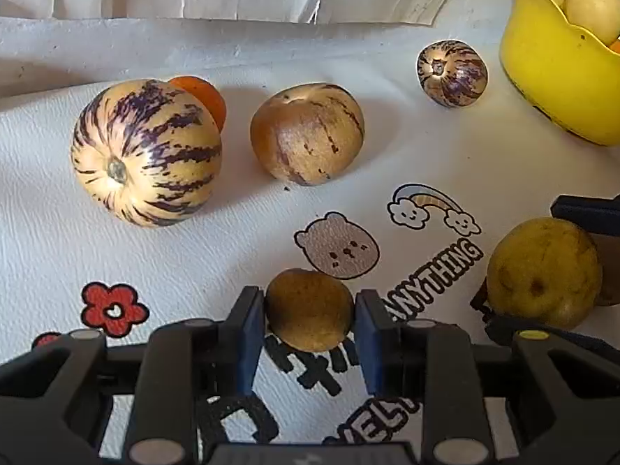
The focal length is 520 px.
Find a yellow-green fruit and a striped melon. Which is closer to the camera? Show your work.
Yellow-green fruit: pixel (546, 271), depth ≈ 19.0 cm
Striped melon: pixel (146, 144), depth ≈ 15.3 cm
Depths: 15.3 < 19.0
Answer: striped melon
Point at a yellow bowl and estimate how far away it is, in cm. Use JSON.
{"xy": [600, 94], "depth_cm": 38.8}
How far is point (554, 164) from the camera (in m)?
0.376
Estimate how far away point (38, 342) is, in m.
0.131
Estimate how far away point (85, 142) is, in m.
0.158
